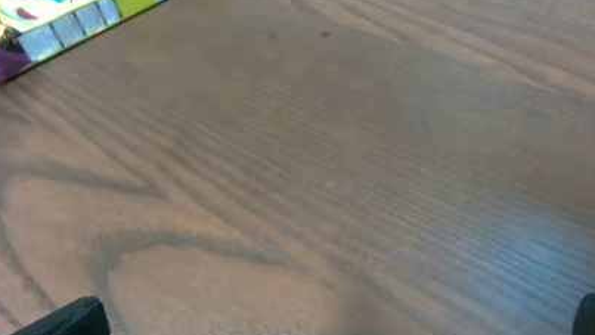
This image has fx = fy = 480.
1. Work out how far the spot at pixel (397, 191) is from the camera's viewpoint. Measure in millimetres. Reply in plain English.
The spot at pixel (397, 191) lies at roughly 254 mm from the camera.
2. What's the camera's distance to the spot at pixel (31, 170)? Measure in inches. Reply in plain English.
The z-distance from the camera to the spot at pixel (31, 170) is 11.4 in.
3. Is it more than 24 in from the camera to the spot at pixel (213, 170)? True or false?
False
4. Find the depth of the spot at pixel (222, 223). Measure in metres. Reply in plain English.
From the viewpoint of this photo, the spot at pixel (222, 223) is 0.253 m away.
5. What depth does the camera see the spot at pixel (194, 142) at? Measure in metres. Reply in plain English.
Measured from the camera, the spot at pixel (194, 142) is 0.291 m away.
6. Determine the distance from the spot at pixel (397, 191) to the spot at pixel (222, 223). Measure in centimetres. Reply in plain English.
The distance from the spot at pixel (397, 191) to the spot at pixel (222, 223) is 9.4 cm.
